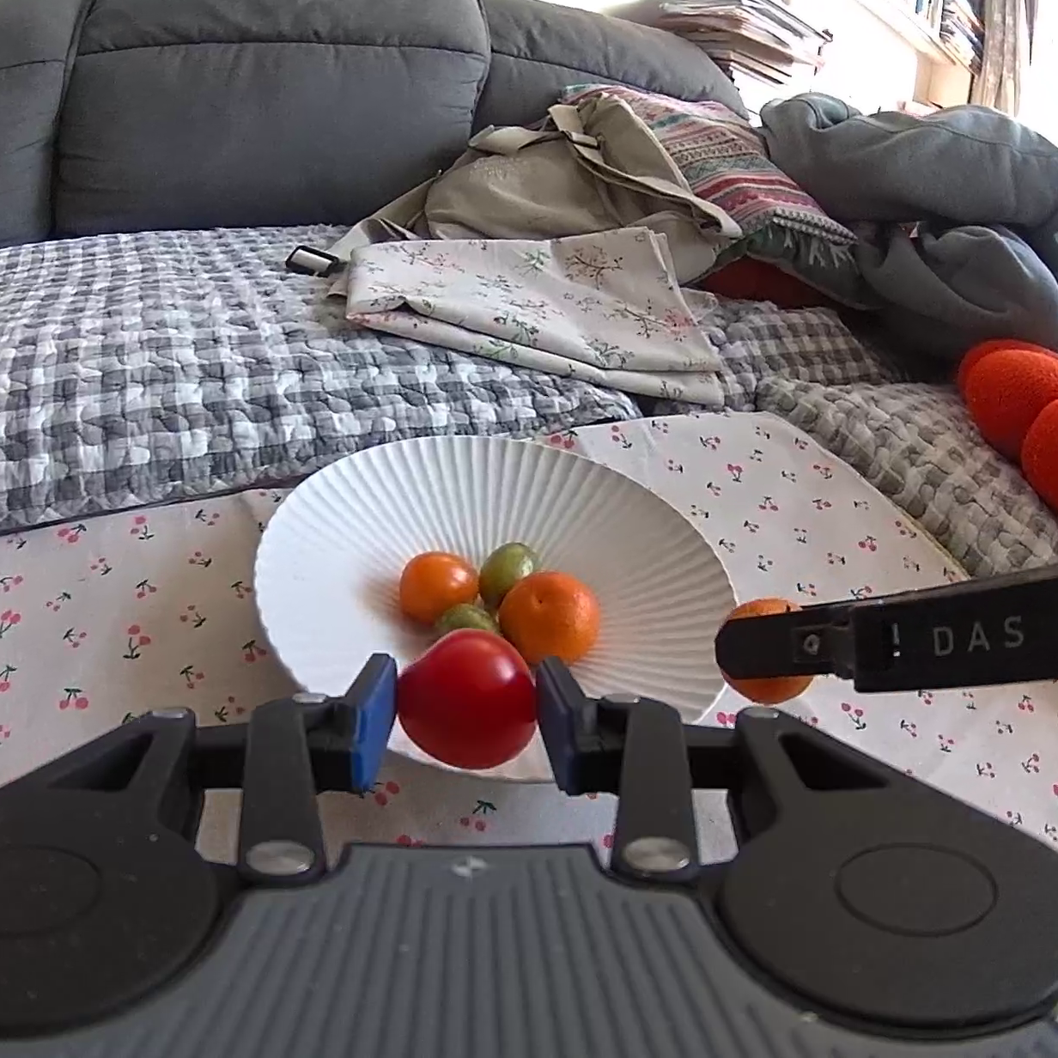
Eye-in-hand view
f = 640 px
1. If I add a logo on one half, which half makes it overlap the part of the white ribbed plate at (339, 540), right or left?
left
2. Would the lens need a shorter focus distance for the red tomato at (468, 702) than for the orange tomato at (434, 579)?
yes
